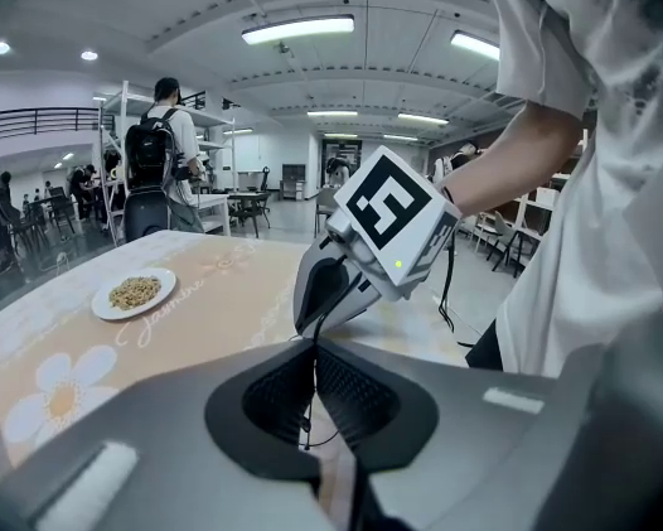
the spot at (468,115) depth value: 333.5 centimeters.
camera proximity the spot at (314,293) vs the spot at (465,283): The spot at (314,293).
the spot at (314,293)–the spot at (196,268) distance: 28.0 centimeters.
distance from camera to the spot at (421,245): 11.4 centimeters.
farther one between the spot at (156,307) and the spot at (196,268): The spot at (196,268).
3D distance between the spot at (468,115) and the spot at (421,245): 592.0 centimeters.
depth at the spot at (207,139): 252.2 centimeters.
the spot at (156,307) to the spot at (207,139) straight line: 380.8 centimeters.
